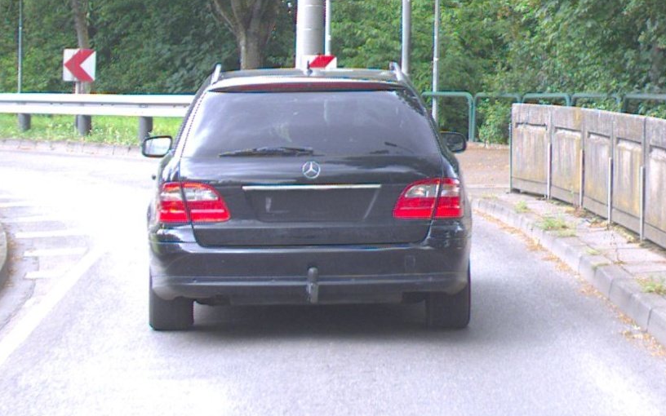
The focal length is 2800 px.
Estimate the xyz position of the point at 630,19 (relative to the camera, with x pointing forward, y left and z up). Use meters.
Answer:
(37.14, -3.97, 2.49)

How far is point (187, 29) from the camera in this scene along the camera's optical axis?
64.6 metres

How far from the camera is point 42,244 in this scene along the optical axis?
2271cm

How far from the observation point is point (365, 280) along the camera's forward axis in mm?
14188

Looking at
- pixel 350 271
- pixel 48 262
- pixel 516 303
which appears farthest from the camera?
pixel 48 262

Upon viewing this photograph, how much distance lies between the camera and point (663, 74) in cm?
3805

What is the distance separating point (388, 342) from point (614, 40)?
84.5 ft

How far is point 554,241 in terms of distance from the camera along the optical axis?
22845 mm

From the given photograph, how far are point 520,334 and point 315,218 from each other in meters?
1.80

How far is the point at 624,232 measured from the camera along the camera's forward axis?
850 inches

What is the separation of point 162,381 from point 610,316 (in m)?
3.95

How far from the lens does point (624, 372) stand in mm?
13456

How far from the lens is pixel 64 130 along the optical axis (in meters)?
43.6

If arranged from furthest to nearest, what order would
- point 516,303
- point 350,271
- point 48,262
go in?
point 48,262 → point 516,303 → point 350,271

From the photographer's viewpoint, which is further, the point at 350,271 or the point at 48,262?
the point at 48,262

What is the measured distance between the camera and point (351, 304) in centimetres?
1437

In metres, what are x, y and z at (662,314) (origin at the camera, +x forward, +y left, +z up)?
(15.67, -1.85, -0.59)

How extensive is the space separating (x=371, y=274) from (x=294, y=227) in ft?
1.51

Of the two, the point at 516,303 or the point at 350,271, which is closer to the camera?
the point at 350,271

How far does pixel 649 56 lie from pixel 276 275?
83.5 feet

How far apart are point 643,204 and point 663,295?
511cm

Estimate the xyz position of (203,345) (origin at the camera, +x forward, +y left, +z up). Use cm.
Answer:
(1494, 69, -73)
